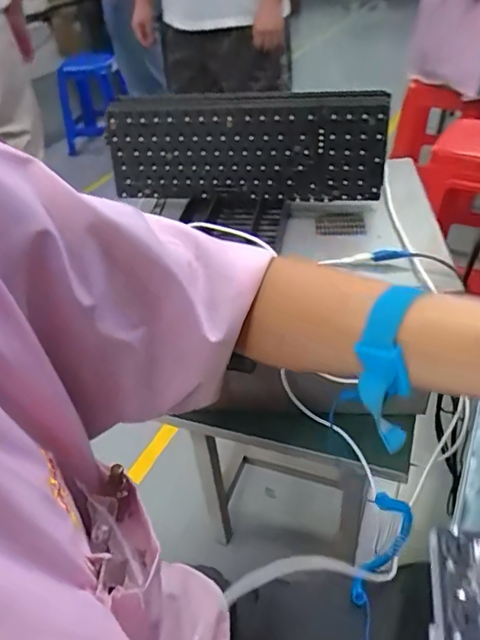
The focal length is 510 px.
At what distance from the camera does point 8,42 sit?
1239 mm

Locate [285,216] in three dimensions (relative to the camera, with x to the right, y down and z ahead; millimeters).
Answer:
(63, -144, 713)

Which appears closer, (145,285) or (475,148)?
(145,285)

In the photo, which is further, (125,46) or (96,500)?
(125,46)

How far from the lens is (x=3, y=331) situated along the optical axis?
21.5 centimetres

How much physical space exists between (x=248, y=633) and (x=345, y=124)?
1.828 ft

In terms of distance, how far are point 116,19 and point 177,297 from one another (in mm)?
2186

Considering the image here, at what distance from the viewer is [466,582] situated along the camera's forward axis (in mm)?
181

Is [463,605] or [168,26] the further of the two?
[168,26]

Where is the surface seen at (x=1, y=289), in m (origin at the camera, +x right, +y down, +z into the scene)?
(-0.100, -0.013, 0.214)

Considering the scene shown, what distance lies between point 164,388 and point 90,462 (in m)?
0.058

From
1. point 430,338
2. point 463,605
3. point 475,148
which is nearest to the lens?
point 463,605

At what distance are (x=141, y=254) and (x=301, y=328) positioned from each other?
0.098m

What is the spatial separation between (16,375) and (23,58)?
51.31 inches

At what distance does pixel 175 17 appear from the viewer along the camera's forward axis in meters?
1.782

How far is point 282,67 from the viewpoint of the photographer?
1.749 metres

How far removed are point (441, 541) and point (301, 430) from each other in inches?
17.77

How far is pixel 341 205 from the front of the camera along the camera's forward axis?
67.4cm

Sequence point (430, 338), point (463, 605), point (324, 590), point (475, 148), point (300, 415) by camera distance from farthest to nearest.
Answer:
point (475, 148), point (300, 415), point (324, 590), point (430, 338), point (463, 605)

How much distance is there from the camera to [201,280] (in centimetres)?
29.1

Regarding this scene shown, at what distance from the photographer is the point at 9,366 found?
22.3 centimetres

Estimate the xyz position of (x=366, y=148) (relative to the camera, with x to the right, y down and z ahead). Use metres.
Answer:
(0.159, -0.215, 0.642)

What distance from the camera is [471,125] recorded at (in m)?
1.364
